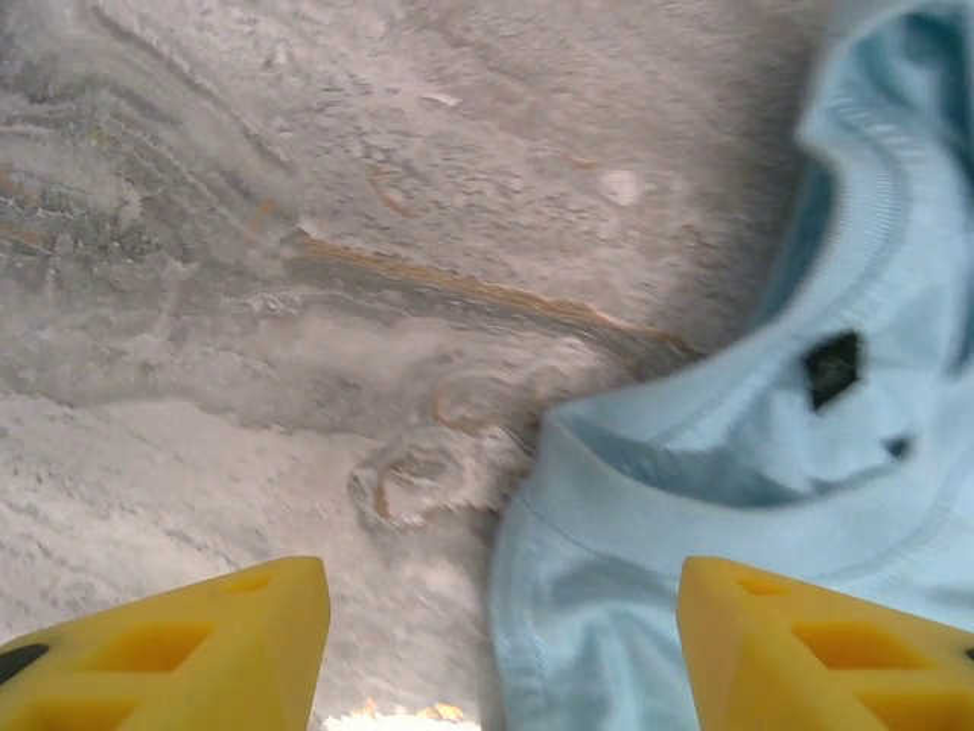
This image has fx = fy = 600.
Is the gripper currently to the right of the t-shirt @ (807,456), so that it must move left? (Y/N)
N

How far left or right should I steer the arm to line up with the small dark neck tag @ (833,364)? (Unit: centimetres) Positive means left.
-8.2

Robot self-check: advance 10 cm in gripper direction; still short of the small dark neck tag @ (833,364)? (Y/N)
N

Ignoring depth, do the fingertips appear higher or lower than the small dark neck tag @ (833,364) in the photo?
lower

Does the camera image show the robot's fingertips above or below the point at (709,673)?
above

